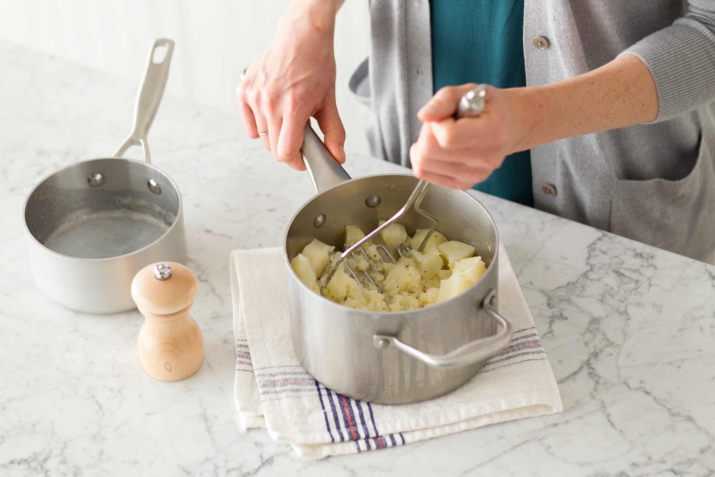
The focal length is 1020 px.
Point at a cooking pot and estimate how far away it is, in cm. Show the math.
Pixel: (399, 334)
Edge pixels: (309, 126), (436, 396)
Size in the image = √((436 − 309)² + (396 − 126)²) = 298 px
Real size ≈ 26.2 cm
Depth = focal length × real size ÷ size in the image = 1020 × 26.2 ÷ 298 = 89.7 cm
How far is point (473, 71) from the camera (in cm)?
121.5
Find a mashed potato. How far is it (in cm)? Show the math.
Pixel: (390, 277)
Edge pixels: (296, 271), (485, 269)
Size in the image = √((485 − 296)² + (271 − 269)²) = 189 px
Real size ≈ 17.9 cm
Depth = focal length × real size ÷ size in the image = 1020 × 17.9 ÷ 189 = 96.6 cm
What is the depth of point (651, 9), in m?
1.081
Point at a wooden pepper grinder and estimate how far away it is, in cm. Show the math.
Pixel: (167, 322)
Edge pixels: (160, 263), (174, 380)
Size in the image = √((174 − 160)² + (380 − 263)²) = 118 px
Real size ≈ 10.7 cm
Depth = focal length × real size ÷ size in the image = 1020 × 10.7 ÷ 118 = 92.5 cm
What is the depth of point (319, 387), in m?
0.934
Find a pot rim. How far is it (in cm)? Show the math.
Pixel: (384, 312)
Edge pixels: (283, 255), (497, 252)
Size in the image = √((497 − 283)² + (255 − 252)²) = 214 px
Real size ≈ 18.0 cm
Depth = focal length × real size ÷ size in the image = 1020 × 18.0 ÷ 214 = 85.8 cm
